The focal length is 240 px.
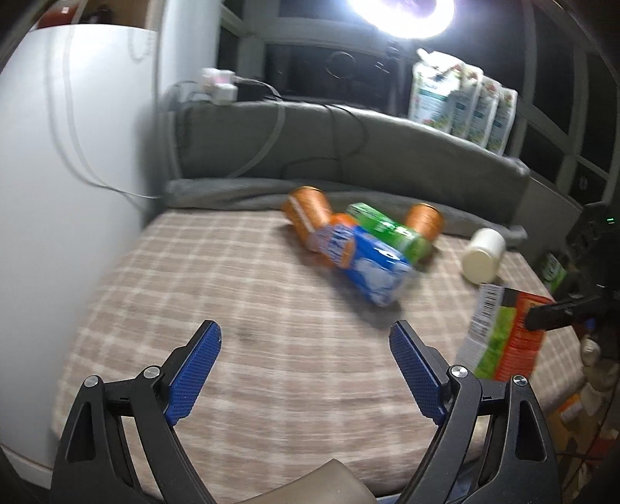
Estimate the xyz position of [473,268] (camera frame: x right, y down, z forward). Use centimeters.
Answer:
(26.7, 1.6, 31.1)

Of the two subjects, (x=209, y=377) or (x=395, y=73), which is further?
(x=395, y=73)

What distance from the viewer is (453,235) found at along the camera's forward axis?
0.44 m

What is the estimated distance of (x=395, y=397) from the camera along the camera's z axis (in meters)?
0.18

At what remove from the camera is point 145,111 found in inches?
12.77

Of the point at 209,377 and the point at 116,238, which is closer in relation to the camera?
the point at 209,377

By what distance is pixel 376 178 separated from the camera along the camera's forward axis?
43.8 centimetres

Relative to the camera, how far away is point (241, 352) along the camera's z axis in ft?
0.69

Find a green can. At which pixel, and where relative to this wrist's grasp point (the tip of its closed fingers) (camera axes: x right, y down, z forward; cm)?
(391,233), offset (11.7, -6.8, 17.5)

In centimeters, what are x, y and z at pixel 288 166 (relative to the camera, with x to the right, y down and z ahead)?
(-3.3, -17.5, 43.4)

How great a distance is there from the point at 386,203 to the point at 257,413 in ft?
1.31

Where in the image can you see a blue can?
[368,268]

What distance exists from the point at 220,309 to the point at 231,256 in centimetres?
9.5

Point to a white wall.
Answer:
[58,175]

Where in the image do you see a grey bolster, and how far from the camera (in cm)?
(349, 155), 41.4 cm

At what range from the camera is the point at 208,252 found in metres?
0.32

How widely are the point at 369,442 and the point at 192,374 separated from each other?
6.35 inches

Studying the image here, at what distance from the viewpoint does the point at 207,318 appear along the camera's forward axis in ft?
0.78

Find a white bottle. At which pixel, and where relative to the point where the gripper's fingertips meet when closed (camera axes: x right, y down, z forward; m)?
[483,254], offset (0.271, -0.040, 0.160)

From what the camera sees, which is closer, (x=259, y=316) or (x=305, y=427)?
(x=305, y=427)

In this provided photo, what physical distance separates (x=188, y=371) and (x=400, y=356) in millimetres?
87

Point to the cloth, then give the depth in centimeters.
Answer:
(252, 310), 25.3 centimeters

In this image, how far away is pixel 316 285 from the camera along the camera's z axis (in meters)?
0.30
